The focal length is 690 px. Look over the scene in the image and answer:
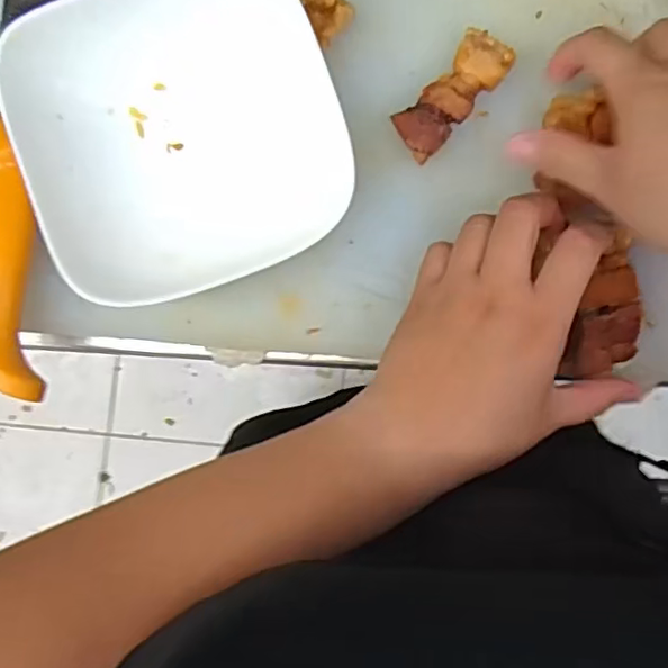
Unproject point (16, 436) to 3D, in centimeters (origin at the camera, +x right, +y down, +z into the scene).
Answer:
(-54.7, 17.8, 125.8)

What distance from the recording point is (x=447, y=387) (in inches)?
11.35

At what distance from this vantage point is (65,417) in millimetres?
1247

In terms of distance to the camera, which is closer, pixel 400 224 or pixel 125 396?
pixel 400 224

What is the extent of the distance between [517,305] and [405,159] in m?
0.113

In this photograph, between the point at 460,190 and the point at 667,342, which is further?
the point at 667,342

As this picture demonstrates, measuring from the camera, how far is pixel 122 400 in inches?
48.93

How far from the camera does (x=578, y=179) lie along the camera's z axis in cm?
29.1

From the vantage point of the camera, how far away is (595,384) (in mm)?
326

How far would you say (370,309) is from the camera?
1.188 ft

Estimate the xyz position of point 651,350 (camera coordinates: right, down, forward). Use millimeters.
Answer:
(256, 13, 534)

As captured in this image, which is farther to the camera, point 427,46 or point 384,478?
point 427,46

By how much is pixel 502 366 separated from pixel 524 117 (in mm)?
150

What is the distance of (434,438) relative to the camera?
0.936 feet

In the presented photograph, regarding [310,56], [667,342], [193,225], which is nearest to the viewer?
[310,56]

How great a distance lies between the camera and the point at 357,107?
35.3 centimetres

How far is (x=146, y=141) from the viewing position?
36.4 centimetres

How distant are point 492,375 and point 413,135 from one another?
133mm

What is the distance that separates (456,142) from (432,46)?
0.053 m

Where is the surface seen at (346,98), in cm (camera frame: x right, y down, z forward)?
(0.7, -12.2, 35.3)

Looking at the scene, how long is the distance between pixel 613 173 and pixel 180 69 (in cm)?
22.3

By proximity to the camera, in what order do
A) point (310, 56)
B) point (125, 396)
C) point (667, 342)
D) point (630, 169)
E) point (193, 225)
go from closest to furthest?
point (630, 169) → point (310, 56) → point (193, 225) → point (667, 342) → point (125, 396)

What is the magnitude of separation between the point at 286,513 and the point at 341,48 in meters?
0.235
